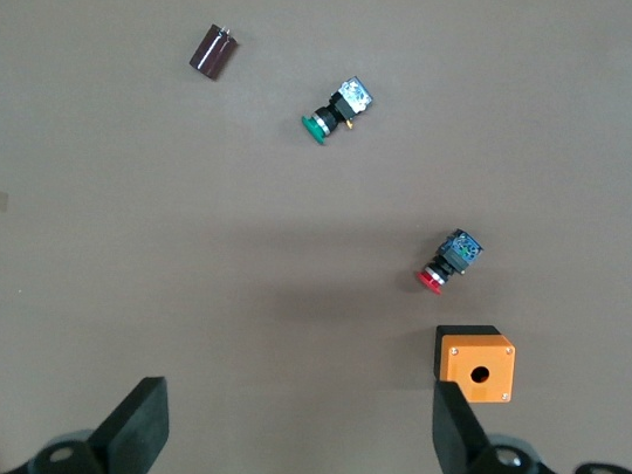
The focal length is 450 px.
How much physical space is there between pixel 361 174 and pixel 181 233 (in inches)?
9.03

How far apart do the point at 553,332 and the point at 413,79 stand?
1.209 feet

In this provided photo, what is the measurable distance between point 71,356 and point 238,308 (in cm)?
22.7

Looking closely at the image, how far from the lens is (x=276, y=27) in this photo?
19.98 inches

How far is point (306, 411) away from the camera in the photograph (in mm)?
606

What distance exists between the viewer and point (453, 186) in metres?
0.540

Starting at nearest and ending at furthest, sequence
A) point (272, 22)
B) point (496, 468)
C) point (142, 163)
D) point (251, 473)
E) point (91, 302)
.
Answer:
point (496, 468) → point (272, 22) → point (142, 163) → point (91, 302) → point (251, 473)

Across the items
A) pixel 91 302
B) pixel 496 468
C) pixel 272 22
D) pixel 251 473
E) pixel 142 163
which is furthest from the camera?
pixel 251 473

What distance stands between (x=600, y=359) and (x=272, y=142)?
509mm

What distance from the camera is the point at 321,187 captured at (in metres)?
0.544

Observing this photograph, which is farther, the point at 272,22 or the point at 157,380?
the point at 272,22

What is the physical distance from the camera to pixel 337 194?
546mm

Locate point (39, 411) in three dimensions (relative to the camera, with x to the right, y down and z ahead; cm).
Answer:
(-36.6, 23.0, 61.5)

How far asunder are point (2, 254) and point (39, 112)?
18.2 cm

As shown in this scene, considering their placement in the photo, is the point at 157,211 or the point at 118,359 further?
the point at 118,359

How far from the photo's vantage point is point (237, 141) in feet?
1.757

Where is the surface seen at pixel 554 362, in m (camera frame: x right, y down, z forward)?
(0.313, 0.165, 0.583)

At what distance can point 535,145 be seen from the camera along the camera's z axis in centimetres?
52.7

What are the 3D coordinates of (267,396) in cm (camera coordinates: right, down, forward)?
(-6.3, 20.9, 60.3)

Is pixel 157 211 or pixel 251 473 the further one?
pixel 251 473

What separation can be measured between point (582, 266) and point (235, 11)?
0.519 meters

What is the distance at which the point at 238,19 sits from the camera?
50.7 centimetres

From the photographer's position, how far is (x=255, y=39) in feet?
1.676
